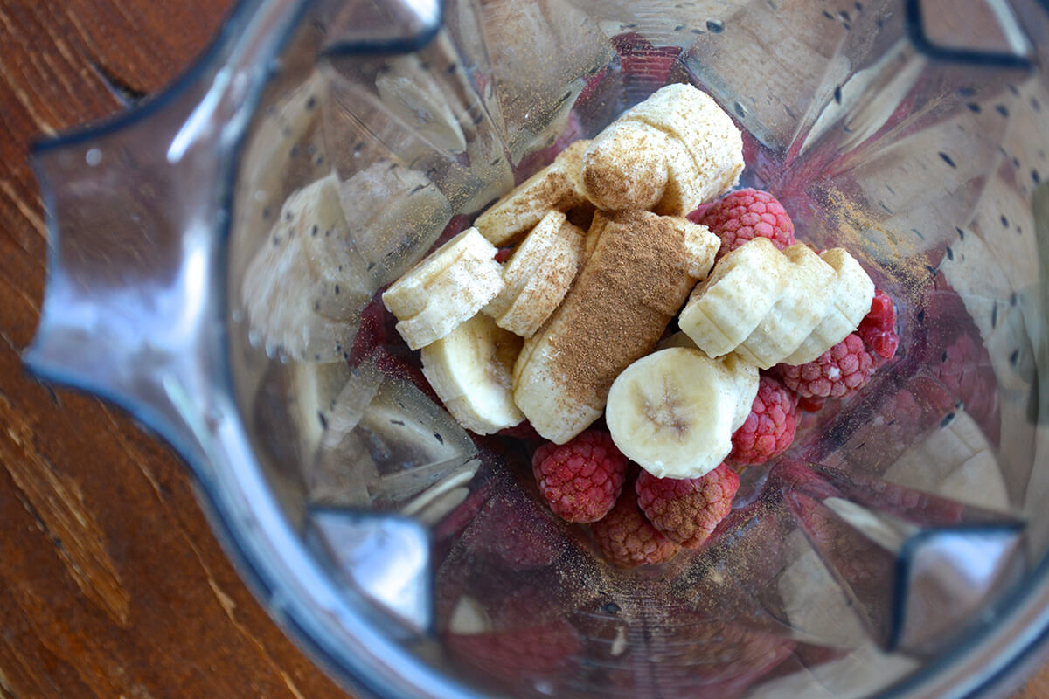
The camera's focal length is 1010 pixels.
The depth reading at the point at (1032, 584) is 181 mm.
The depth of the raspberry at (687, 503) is 229 mm.
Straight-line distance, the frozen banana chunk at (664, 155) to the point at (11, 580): 194 mm.
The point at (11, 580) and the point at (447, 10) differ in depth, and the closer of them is the point at (447, 10).
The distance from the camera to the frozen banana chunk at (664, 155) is 223 mm.
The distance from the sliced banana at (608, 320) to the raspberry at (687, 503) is 45 mm.
